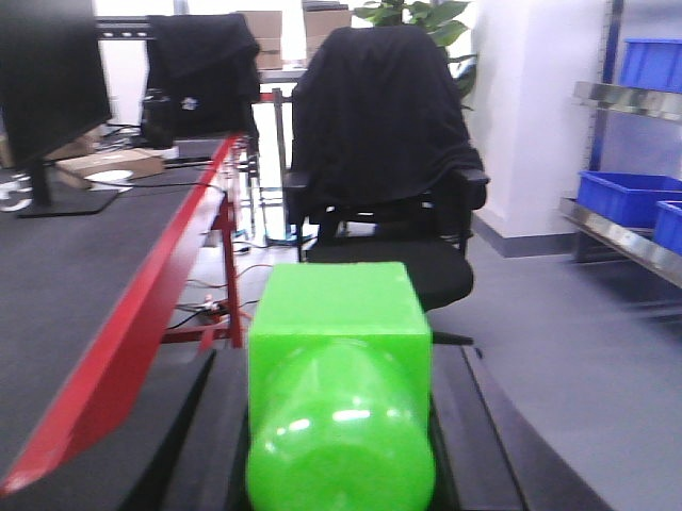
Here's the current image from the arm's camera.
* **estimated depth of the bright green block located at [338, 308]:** 4 inches
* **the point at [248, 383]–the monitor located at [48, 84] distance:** 45 inches
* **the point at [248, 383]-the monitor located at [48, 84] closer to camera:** the point at [248, 383]
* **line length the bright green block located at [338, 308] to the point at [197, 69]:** 74 inches
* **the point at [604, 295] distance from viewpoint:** 88 inches
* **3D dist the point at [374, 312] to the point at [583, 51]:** 101 inches
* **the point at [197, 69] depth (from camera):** 72 inches
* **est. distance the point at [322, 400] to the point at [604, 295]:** 98 inches
